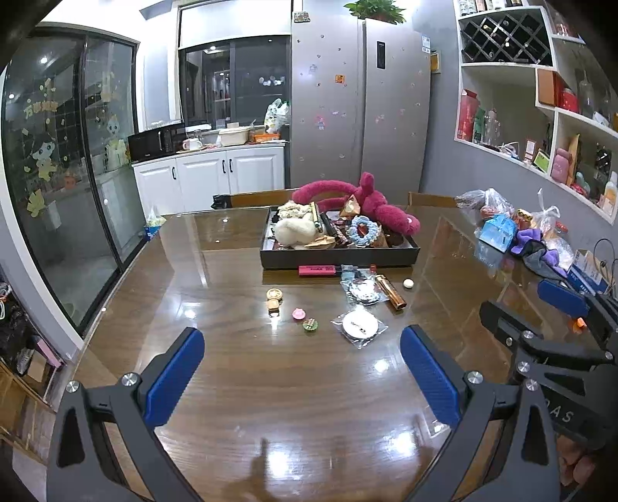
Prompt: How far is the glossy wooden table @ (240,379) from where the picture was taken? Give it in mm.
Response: About 264 mm

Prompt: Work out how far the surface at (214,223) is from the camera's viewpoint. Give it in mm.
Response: About 618 mm

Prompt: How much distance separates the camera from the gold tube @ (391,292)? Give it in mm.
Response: About 376 mm

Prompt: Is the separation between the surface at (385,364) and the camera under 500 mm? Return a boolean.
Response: True

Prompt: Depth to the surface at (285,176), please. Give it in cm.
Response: About 182 cm

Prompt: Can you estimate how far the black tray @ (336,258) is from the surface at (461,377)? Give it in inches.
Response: About 15 in

